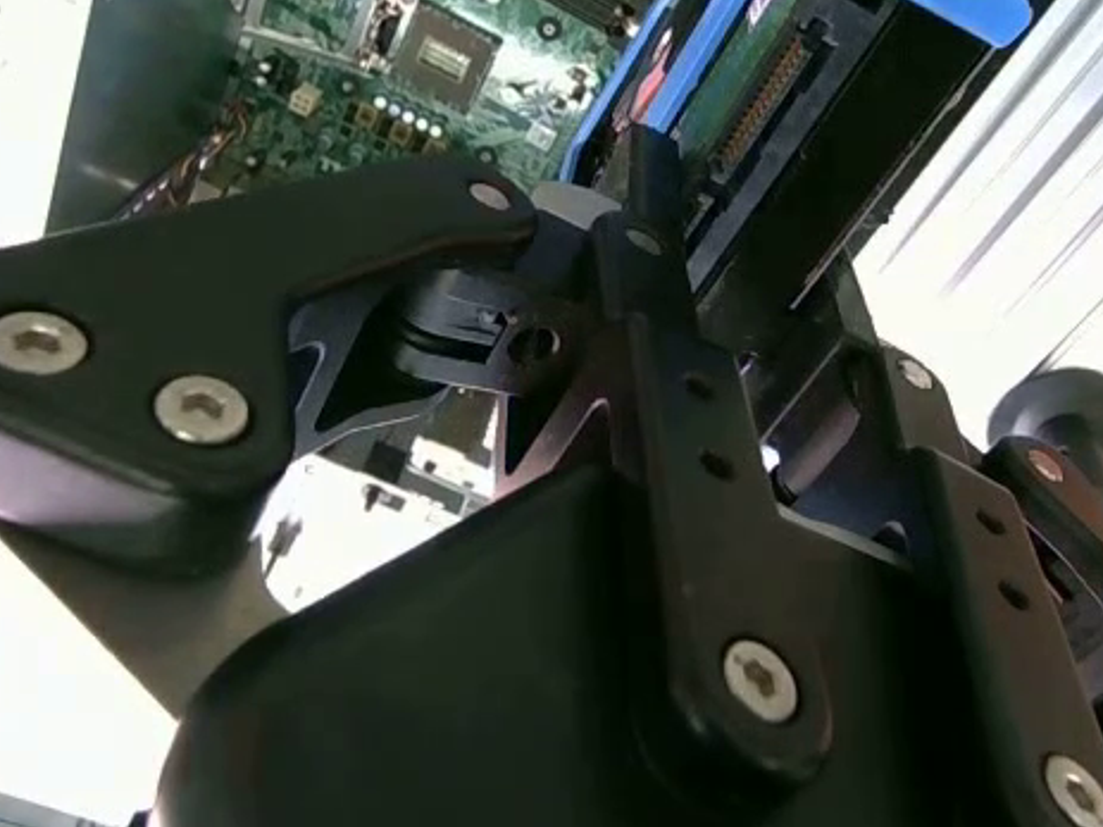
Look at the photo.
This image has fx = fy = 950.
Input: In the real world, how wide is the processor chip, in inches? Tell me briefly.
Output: Looks like 1.6 in.
